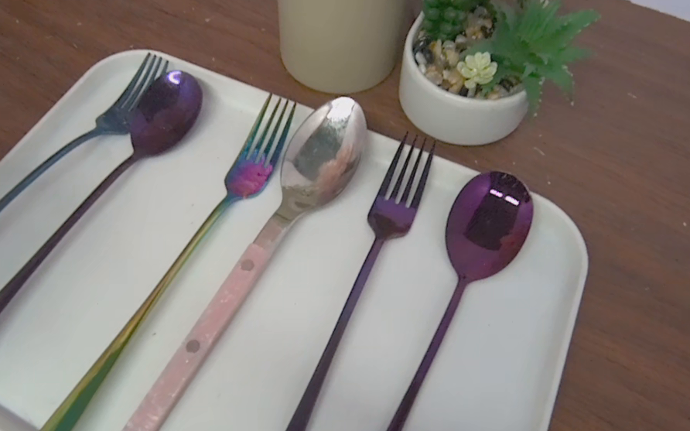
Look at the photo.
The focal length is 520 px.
Question: distance pixel (11,159) and the purple fork at (317,388)
Answer: 230 mm

Question: distance pixel (145,4) and the white tray at (518,426)
Answer: 373 mm

Question: distance pixel (530,271) and pixel (577,352)
Answer: 43 mm

Question: distance pixel (526,53) and pixel (494,323)
Answer: 137 mm

Question: Is pixel (530,271) less than 360 mm from the camera? Answer yes or no.
Answer: Yes

Question: Distance of pixel (145,4) from camera < 230 mm? Answer yes or no.
Answer: No

Question: Which one's nearer, pixel (11,159) or pixel (494,323)?
Answer: Pixel (494,323)

Question: What's the front-to-back distance from pixel (577,352) to pixel (526,53), relative to the camera?
Answer: 44 mm

